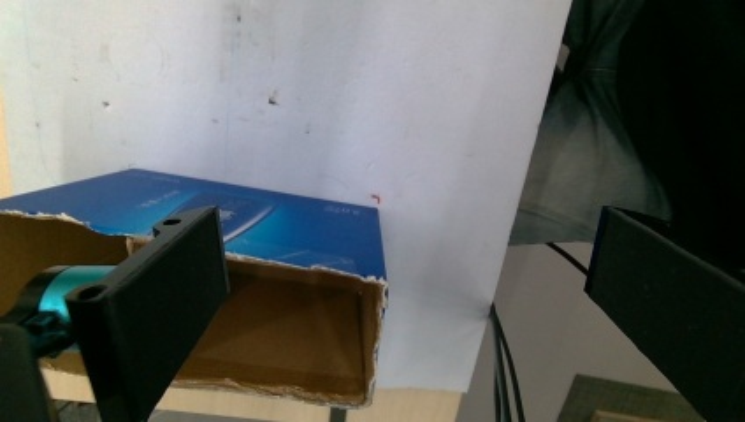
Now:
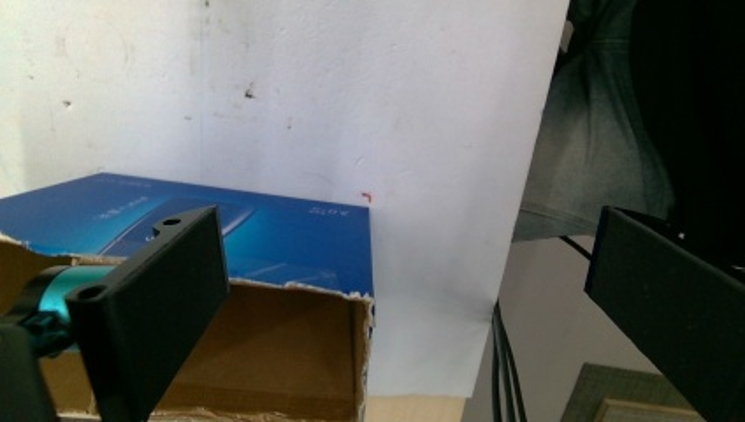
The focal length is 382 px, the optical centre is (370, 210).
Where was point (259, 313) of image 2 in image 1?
[273, 303]
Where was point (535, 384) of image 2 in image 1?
[527, 393]
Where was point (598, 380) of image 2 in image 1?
[589, 391]
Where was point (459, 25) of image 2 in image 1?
[465, 45]
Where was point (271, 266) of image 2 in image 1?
[297, 252]
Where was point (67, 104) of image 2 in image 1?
[106, 105]
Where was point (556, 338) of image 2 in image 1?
[549, 348]
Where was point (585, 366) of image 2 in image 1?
[578, 377]
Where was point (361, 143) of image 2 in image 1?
[372, 149]
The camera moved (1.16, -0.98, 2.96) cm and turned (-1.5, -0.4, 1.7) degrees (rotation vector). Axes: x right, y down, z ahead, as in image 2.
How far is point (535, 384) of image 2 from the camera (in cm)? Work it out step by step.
In image 1: (527, 393)
Lens distortion: small
With the camera's turn undone = (527, 393) rotated by (1.5, 0.4, -1.7) degrees = (533, 377)
Shift in y = 377 - 384 = -7 px, too small to triangulate
Depth ≈ 120.7 cm
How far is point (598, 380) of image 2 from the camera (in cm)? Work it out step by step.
In image 1: (589, 391)
Lens distortion: small
With the camera's turn undone = (589, 391) rotated by (1.5, 0.4, -1.7) degrees = (595, 373)
Shift in y = 373 - 380 = -7 px, too small to triangulate
Depth ≈ 121.2 cm
